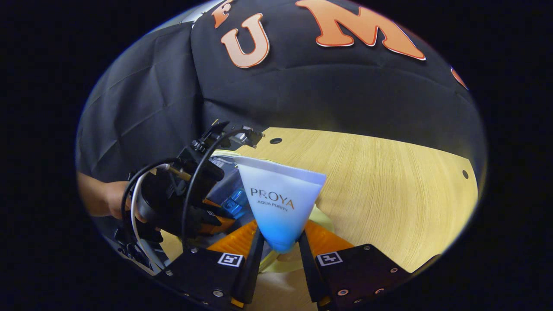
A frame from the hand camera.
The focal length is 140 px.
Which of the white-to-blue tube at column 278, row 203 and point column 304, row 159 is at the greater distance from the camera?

Point column 304, row 159.

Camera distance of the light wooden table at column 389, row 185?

26 cm.

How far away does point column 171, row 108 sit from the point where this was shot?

62 cm.

